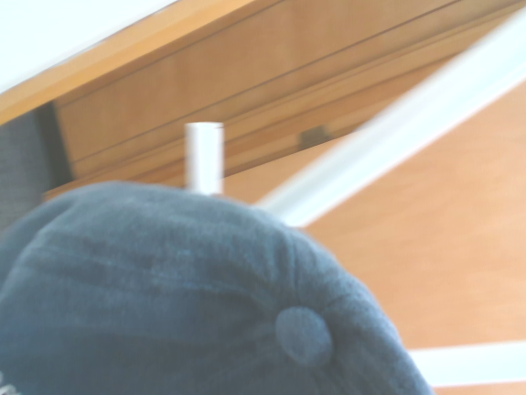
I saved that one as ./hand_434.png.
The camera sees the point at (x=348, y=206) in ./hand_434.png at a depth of 117.4 centimetres.
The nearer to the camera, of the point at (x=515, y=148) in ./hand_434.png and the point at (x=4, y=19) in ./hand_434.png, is the point at (x=4, y=19) in ./hand_434.png.
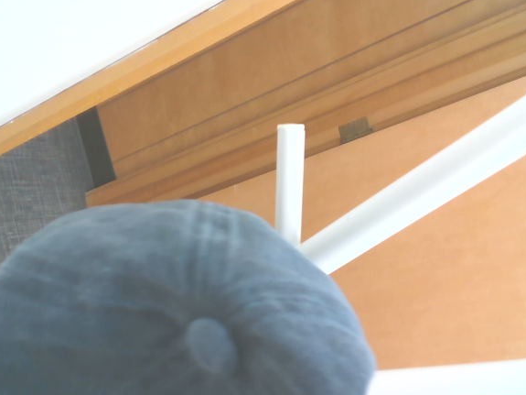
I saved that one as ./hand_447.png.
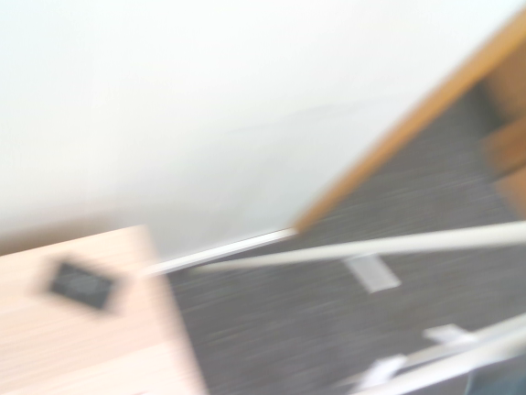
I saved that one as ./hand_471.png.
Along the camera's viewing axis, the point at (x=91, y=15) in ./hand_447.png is 53.6 centimetres out.
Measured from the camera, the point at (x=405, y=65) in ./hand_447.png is 126.8 centimetres away.
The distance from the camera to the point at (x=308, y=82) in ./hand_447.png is 140.0 centimetres.
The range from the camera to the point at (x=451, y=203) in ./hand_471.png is 195.0 centimetres.
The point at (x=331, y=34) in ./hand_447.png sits 135.9 centimetres from the camera.
